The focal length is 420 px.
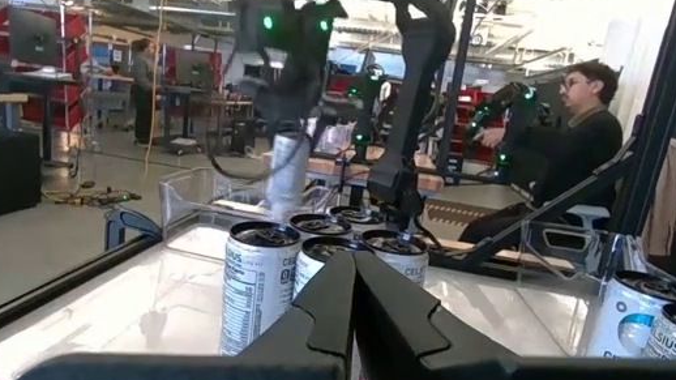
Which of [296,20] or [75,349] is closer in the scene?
[75,349]

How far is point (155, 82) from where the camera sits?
4.663m

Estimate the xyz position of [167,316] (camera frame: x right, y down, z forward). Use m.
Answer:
(-0.195, 0.145, 0.470)

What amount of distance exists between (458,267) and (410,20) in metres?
0.429

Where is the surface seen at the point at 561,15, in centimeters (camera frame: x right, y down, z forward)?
(218.8, -171.2, 425.0)

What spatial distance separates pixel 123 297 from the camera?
0.498 m

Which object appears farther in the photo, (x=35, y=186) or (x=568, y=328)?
(x=35, y=186)

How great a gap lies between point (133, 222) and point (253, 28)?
1.235 feet

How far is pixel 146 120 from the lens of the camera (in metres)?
4.754

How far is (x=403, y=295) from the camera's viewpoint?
3.08 inches

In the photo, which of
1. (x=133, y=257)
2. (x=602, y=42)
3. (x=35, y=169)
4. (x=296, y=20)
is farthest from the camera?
(x=602, y=42)

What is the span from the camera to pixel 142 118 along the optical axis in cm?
475.9

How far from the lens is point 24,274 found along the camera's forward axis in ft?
7.700

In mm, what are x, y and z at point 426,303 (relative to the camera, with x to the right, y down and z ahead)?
(15, 20, 75)

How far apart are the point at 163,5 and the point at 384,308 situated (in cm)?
521.9

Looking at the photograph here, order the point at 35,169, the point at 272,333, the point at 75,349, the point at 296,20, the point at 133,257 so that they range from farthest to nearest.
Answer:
1. the point at 35,169
2. the point at 133,257
3. the point at 296,20
4. the point at 75,349
5. the point at 272,333

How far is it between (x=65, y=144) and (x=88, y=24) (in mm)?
1254

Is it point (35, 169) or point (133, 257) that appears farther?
point (35, 169)

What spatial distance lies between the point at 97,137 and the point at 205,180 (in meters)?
4.501

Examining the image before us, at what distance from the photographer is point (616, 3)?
12.735 ft

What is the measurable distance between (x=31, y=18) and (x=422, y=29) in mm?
4549

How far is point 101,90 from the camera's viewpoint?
4.489 metres

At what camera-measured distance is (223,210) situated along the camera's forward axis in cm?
80.5
